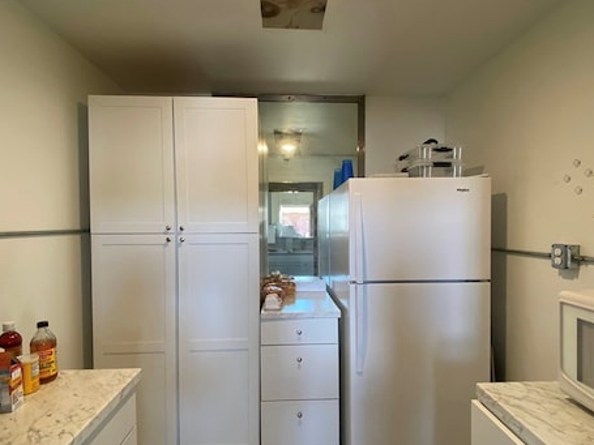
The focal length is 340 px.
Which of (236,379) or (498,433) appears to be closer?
(498,433)

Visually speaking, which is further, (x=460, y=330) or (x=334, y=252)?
(x=334, y=252)

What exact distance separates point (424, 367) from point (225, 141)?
1.61 m

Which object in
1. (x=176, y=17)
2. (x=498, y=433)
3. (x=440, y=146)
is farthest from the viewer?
(x=440, y=146)

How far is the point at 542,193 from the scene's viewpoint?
1.66 metres

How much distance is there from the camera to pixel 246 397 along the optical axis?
1903mm

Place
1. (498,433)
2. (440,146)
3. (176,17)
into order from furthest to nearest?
(440,146)
(176,17)
(498,433)

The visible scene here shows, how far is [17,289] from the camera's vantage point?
4.83ft

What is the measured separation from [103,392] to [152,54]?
5.79 feet

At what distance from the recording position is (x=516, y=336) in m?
1.84

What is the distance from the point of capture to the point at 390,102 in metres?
2.68

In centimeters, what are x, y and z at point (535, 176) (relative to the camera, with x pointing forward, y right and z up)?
(171, 120, 23)

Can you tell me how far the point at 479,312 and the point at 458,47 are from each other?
4.79 feet

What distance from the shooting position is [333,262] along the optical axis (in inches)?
89.3

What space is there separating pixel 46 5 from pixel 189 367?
6.15ft

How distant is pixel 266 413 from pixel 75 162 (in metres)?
1.77

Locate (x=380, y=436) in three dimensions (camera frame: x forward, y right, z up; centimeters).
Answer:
(173, 43, -111)

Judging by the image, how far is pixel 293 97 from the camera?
8.48 ft

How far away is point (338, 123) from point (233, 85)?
85cm

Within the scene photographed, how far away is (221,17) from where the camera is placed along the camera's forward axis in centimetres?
163

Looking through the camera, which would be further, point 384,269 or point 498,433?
point 384,269

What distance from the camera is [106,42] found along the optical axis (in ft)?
6.12

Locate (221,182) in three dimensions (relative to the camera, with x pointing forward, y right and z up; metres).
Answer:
(1.91, -0.42, 0.22)
